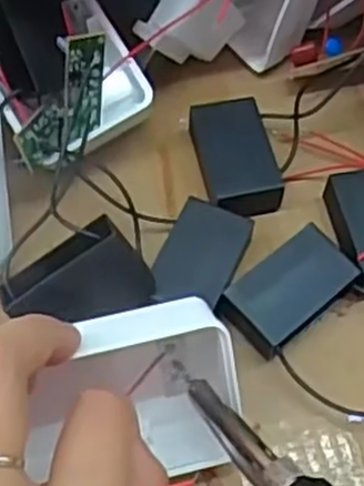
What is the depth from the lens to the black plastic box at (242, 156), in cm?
34.0
